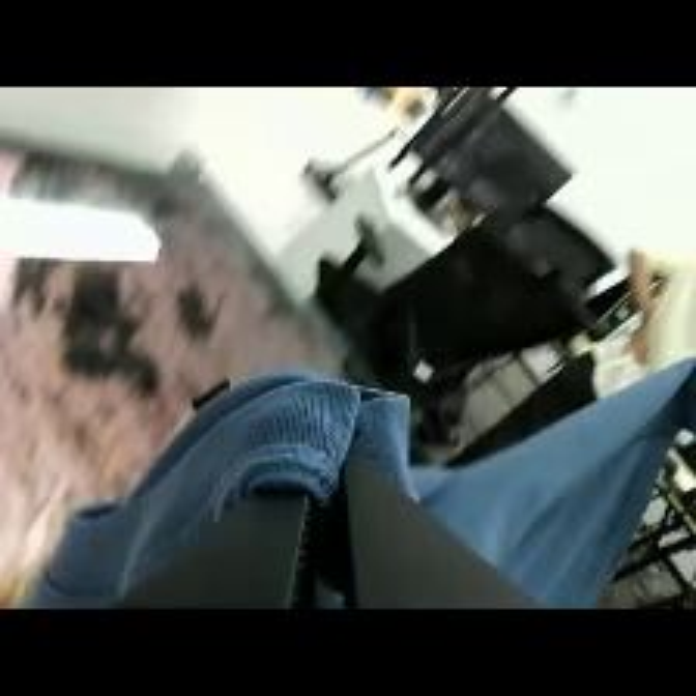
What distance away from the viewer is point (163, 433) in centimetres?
85.6

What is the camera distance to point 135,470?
0.788m

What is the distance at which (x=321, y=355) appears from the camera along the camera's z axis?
1.251m

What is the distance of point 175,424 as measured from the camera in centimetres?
87.9
